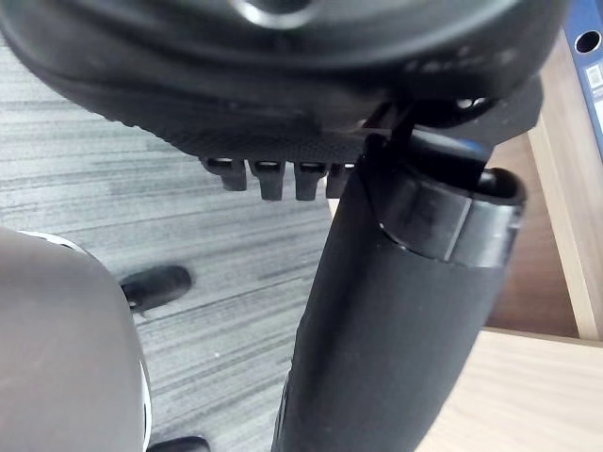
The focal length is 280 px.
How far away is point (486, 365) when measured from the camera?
396 mm

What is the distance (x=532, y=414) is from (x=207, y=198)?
628 mm

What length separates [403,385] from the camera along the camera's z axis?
50 millimetres

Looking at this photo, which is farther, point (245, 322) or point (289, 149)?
point (245, 322)

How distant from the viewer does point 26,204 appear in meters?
0.47

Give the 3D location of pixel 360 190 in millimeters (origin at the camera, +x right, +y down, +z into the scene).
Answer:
(8, -8, 47)

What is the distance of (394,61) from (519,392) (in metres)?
0.46

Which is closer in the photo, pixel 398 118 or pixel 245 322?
pixel 398 118

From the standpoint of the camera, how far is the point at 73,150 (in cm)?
50.6

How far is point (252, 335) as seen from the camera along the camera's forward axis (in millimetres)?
598

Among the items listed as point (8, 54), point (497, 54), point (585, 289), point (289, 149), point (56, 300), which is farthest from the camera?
point (8, 54)

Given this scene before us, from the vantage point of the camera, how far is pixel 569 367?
1.000 ft

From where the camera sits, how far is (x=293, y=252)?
65.9cm

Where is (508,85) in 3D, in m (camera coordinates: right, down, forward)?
(0.030, -0.024, 0.044)

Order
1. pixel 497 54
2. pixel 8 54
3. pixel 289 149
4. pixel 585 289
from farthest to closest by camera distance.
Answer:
pixel 8 54 → pixel 585 289 → pixel 289 149 → pixel 497 54

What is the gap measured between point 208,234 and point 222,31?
1.930 feet

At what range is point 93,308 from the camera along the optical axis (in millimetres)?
147

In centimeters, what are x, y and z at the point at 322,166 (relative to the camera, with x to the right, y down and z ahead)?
(0.4, -2.9, 10.9)

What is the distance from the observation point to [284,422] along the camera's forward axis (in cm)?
7.3

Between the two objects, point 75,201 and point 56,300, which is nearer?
point 56,300

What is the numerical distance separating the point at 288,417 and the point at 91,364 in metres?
0.12

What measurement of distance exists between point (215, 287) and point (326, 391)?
0.56m

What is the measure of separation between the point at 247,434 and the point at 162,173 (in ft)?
1.80
